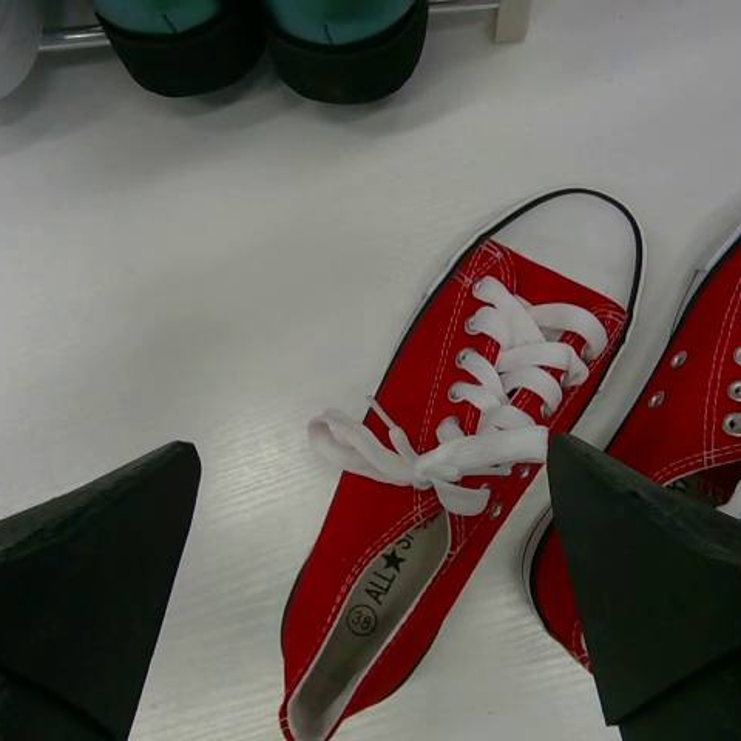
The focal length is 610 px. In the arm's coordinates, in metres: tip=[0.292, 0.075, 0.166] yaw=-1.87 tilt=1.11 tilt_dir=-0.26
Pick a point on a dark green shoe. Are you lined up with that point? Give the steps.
Dark green shoe: pixel (343, 53)
Going straight down, the gripper lands at: (394, 475)
Error right in the image ~ -0.019 m
Error up in the image ~ 0.175 m
Image right, in the arm's axes = (cos(yaw), sin(yaw)) = (cos(-1.87), sin(-1.87)) = (-0.295, -0.956)
Image up, in the arm's axes = (-sin(yaw), cos(yaw)) = (0.956, -0.295)
Move = error right * image right + error up * image up = -0.019 * (-0.295, -0.956) + 0.175 * (0.956, -0.295) = (0.173, -0.033) m
New position = tip + move = (0.292, 0.075) + (0.173, -0.033) = (0.465, 0.042) m
Distance to move = sqrt(0.173**2 + (-0.033)**2) = 0.176 m
Lined up (within 0.02 m)? 0.176 >= 0.02, so no
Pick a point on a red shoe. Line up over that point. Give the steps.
Red shoe: pixel (524, 320)
Going straight down, the gripper lands at: (394, 475)
Error right in the image ~ 0.051 m
Error up in the image ~ 0.061 m
Image right, in the arm's axes = (cos(yaw), sin(yaw)) = (cos(-1.87), sin(-1.87)) = (-0.295, -0.956)
Image up, in the arm's axes = (-sin(yaw), cos(yaw)) = (0.956, -0.295)
Move = error right * image right + error up * image up = 0.051 * (-0.295, -0.956) + 0.061 * (0.956, -0.295) = (0.043, -0.067) m
New position = tip + move = (0.292, 0.075) + (0.043, -0.067) = (0.335, 0.008) m
Distance to move = sqrt(0.043**2 + (-0.067)**2) = 0.080 m
Lined up to begin with (within 0.02 m)? 0.080 >= 0.02, so no
